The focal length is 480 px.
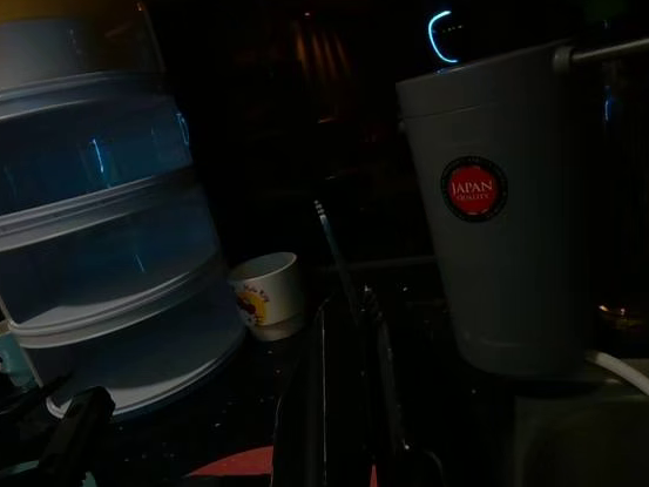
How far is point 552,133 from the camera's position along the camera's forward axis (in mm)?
319

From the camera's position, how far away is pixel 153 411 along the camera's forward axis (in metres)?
0.468

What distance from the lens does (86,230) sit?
1.340ft

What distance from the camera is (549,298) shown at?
360 mm

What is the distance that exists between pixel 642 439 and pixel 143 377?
43.6 centimetres

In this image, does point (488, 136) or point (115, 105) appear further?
point (115, 105)

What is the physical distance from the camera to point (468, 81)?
0.307 m

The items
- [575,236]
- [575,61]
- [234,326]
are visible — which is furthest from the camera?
[234,326]

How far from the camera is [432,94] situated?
325 millimetres

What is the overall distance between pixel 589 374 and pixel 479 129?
0.218m

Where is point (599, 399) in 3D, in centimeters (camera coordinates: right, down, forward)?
(21.3, 12.1, 37.2)

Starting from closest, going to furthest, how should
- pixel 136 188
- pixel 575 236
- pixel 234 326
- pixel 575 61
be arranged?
pixel 575 61 < pixel 575 236 < pixel 136 188 < pixel 234 326

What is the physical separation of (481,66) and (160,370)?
1.339 ft

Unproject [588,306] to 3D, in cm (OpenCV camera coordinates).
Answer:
(20.9, 5.0, 37.7)

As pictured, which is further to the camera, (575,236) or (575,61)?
(575,236)

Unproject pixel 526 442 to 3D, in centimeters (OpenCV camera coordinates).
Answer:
(14.9, 14.7, 35.5)

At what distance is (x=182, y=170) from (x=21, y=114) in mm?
150

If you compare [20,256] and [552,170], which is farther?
[20,256]

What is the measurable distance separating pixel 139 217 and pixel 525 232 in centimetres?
33.3

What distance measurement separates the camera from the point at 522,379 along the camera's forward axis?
386 mm

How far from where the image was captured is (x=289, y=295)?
53.6cm

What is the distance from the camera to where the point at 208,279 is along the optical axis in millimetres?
501

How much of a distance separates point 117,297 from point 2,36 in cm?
25.3
